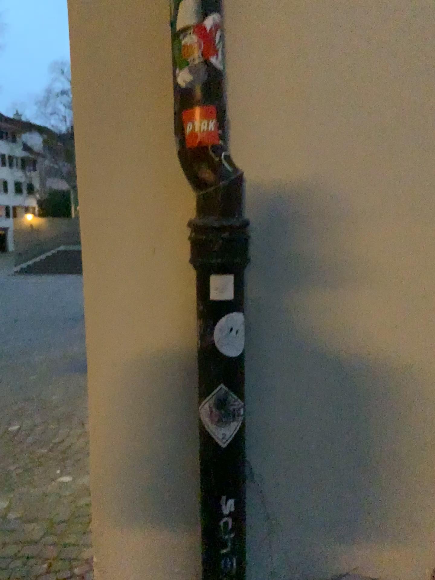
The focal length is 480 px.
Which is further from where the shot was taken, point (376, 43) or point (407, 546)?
point (407, 546)

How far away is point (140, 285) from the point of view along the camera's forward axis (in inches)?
42.4

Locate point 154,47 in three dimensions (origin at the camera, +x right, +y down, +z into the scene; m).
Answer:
(-0.13, -0.49, 1.01)

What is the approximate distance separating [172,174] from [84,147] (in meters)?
0.21

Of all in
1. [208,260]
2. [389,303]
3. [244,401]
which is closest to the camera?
[208,260]

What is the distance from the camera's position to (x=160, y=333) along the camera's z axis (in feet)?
3.57

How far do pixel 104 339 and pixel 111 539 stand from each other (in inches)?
19.4

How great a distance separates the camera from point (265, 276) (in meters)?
1.06

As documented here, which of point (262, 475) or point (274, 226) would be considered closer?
point (274, 226)

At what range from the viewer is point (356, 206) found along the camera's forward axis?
3.31ft

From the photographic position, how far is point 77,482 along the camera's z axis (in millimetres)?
2955

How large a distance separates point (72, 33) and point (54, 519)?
7.99 ft

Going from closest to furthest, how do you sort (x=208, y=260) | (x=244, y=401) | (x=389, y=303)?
(x=208, y=260) < (x=389, y=303) < (x=244, y=401)

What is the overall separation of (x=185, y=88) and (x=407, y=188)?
1.61ft

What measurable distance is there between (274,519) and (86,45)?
1.14m

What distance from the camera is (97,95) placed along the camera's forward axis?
103cm

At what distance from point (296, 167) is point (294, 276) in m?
0.23

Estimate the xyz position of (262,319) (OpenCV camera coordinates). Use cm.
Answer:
(10, 8, 108)

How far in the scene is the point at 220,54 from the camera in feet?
3.06

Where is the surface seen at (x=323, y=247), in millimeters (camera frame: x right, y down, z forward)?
(229, -78, 1030)

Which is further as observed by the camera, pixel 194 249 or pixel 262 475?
pixel 262 475

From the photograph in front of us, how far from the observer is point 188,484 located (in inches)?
44.6

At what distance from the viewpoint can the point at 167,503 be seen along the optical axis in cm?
114
